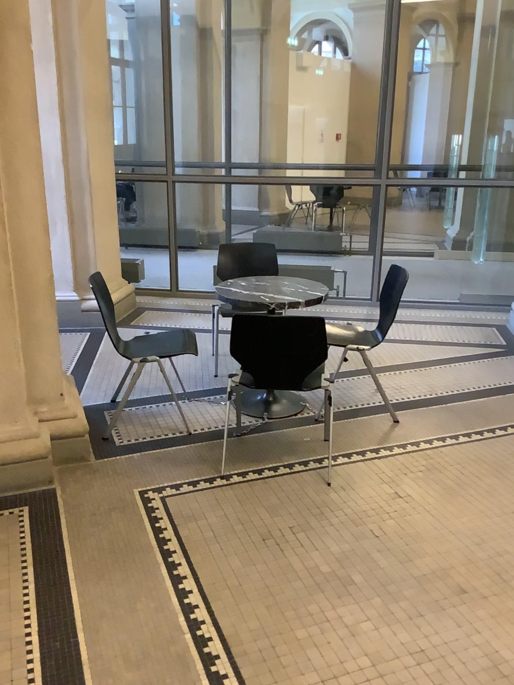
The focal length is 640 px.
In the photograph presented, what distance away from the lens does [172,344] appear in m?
3.88

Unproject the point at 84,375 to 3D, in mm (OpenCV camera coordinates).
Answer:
(-1148, 219, 4266)

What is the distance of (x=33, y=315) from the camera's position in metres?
2.92

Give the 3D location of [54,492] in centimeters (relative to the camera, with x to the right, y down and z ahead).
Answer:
(-90, 67, 284)

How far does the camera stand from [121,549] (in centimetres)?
247

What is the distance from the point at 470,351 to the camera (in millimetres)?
4761

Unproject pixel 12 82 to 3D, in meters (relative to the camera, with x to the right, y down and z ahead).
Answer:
(-0.99, -1.06, 2.59)

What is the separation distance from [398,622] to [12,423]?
6.02 ft

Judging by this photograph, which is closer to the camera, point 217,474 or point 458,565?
point 458,565

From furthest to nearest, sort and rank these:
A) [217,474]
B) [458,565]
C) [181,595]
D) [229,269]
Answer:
[229,269]
[217,474]
[458,565]
[181,595]

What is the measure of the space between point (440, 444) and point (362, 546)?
1039mm

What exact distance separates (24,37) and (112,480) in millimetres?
1939

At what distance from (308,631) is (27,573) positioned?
1037 millimetres

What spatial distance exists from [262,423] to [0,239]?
1591 mm

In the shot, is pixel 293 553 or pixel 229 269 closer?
pixel 293 553

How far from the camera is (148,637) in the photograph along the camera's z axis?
2.04 meters

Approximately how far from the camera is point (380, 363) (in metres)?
4.56

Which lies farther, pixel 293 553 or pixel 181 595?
pixel 293 553

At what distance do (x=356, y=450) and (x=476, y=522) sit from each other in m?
0.76

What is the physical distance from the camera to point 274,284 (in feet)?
12.1

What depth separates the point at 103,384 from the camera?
13.5ft

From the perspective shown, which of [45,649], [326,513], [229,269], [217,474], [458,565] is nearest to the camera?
[45,649]

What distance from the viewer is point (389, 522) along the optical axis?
2.67m
